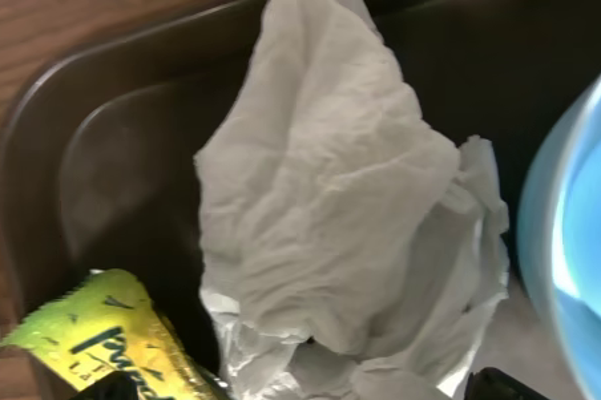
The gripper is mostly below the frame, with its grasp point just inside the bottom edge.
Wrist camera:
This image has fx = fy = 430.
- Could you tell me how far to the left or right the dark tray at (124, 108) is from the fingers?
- Left: 5.7 centimetres
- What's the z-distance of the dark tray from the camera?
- 14.2 centimetres
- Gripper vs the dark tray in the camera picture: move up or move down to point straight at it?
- Up
